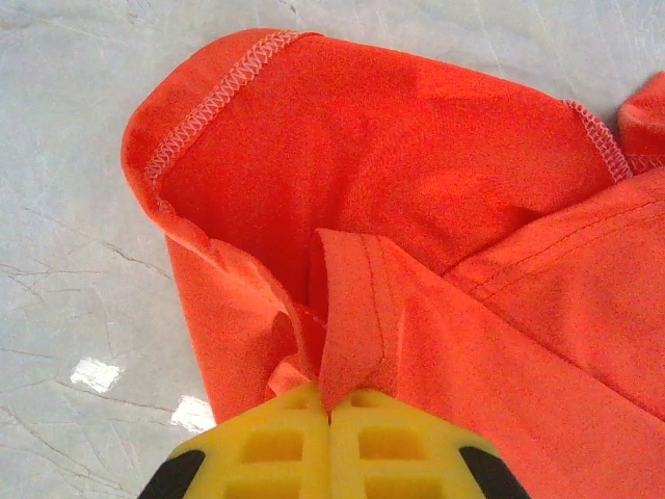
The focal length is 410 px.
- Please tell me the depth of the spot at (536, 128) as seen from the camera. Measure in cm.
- 15.6 centimetres.
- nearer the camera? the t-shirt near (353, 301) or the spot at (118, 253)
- The t-shirt near (353, 301).
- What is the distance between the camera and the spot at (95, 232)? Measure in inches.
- 5.6 inches.
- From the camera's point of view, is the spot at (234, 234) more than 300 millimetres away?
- Nope.
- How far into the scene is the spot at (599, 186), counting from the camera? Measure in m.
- 0.160 metres.
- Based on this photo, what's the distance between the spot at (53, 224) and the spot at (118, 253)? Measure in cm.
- 2.4 centimetres.
